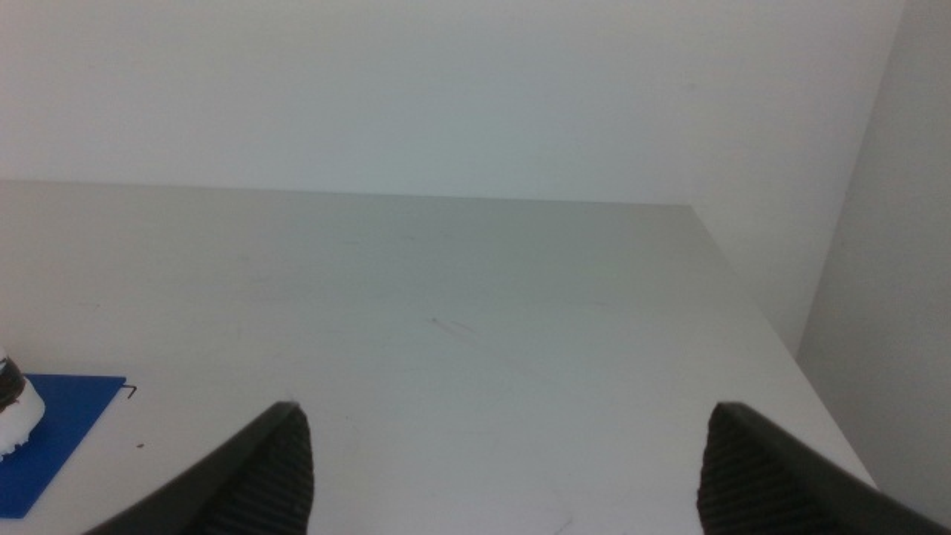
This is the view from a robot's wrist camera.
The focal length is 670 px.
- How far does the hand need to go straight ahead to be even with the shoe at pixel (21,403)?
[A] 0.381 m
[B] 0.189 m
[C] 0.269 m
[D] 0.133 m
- [B] 0.189 m
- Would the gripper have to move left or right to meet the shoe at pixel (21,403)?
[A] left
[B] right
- [A] left
